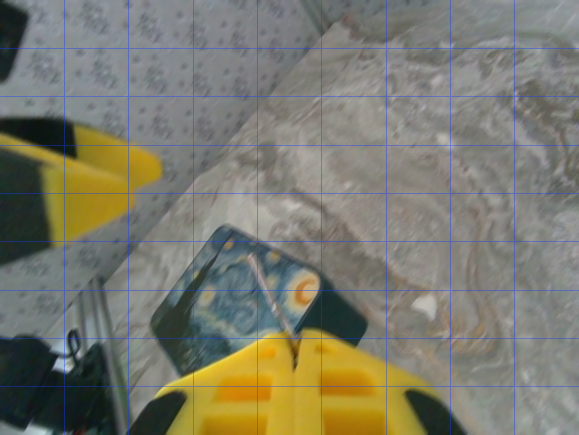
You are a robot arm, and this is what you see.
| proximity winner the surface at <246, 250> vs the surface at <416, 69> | surface at <246, 250> |
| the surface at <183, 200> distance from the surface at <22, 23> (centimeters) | 48 |
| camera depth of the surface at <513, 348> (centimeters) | 23 |
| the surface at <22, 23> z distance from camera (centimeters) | 19 |
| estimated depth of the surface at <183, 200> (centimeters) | 66 |
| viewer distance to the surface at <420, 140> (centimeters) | 39 |
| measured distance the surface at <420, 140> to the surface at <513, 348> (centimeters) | 23 |
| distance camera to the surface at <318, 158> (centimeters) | 48 |
